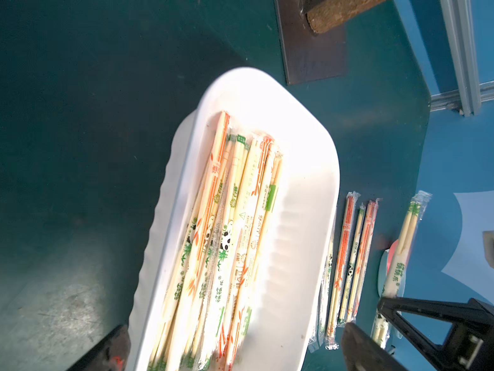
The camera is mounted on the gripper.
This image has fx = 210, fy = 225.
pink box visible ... N.
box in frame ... Y.
